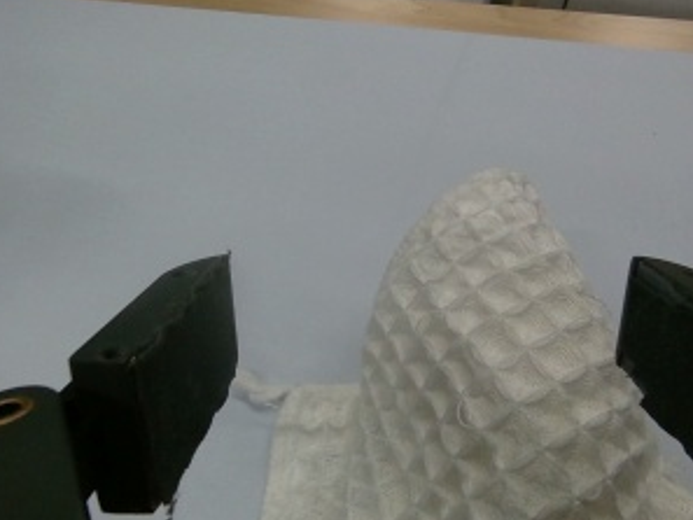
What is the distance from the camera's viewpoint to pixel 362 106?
0.329 meters

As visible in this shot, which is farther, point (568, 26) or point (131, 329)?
point (568, 26)

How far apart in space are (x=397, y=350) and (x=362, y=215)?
12.3 centimetres

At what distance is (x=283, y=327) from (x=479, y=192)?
0.112 meters

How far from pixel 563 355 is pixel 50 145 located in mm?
349

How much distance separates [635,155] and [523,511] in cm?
22.6

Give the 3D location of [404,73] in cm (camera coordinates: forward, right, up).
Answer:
(34.7, 4.1, 12.9)

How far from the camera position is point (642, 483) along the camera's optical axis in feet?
0.380

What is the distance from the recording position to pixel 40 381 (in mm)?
230

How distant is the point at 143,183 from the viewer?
30.9cm

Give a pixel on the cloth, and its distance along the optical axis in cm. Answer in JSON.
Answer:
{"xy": [488, 362], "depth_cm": 12.6}

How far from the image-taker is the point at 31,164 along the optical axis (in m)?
0.336

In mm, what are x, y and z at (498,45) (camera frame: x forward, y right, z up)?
(355, 109, 155)

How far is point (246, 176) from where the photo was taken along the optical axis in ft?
0.984

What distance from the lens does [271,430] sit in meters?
0.200

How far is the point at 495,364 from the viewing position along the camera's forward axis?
0.125 meters

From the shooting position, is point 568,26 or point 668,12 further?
point 668,12

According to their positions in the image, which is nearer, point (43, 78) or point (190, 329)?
point (190, 329)
